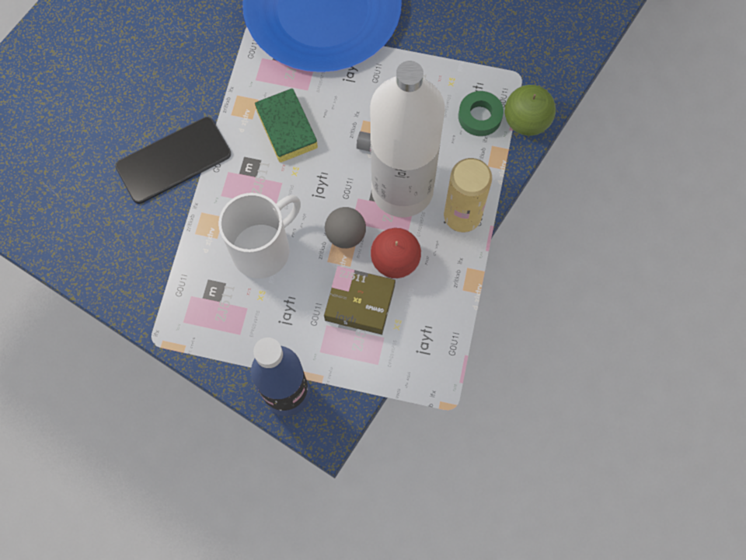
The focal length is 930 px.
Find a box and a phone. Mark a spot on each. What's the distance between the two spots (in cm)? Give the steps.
Box: pixel (360, 300), depth: about 123.3 cm
Phone: pixel (172, 159), depth: about 132.1 cm
Offset in the image plane: about 33.3 cm
Depth offset = 132.1 - 123.3 = 8.8 cm
Total distance = sqrt(offset in the image plane^2 + depth offset^2) = sqrt(33.3^2 + 8.8^2) = 34.4 cm
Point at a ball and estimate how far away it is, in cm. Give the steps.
Location: (345, 227)
Opposite edges: (345, 207), (345, 248)
Apparent size = 248 - 207 = 41 px
Real size: about 5.5 cm
Depth = focal length * real size / apparent size = 930 * 5.5 / 41 = 124.8 cm
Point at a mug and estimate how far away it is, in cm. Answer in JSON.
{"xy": [255, 230], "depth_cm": 129.1}
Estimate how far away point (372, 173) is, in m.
1.237
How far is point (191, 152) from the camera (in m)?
1.325
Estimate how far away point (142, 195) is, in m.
1.304
